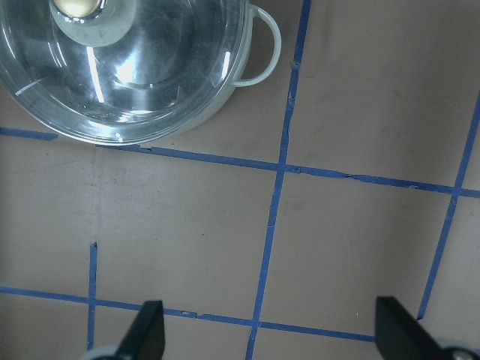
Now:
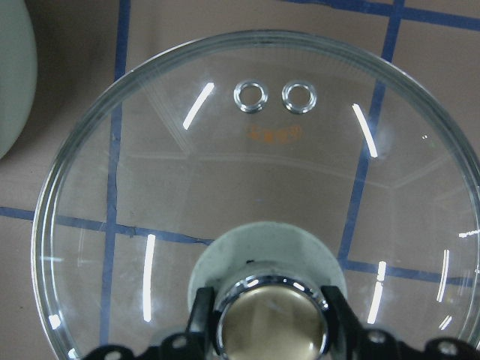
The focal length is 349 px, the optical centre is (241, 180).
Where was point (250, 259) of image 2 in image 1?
out of view
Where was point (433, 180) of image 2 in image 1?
out of view
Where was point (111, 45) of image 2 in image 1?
[295, 25]
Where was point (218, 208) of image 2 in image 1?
[368, 149]
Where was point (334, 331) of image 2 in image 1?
on the gripper
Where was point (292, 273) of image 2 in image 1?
out of view
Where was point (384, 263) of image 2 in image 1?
out of view
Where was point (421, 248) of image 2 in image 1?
out of view
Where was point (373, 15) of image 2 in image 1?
out of view
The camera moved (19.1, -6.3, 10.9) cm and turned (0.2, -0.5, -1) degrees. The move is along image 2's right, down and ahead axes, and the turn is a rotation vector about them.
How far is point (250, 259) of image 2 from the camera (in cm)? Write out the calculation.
Same point in image 1: out of view, so can't triangulate
Depth by eye ≈ 15.5 cm
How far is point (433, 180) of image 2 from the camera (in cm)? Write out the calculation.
Same point in image 1: out of view, so can't triangulate
Depth by eye ≈ 31.9 cm
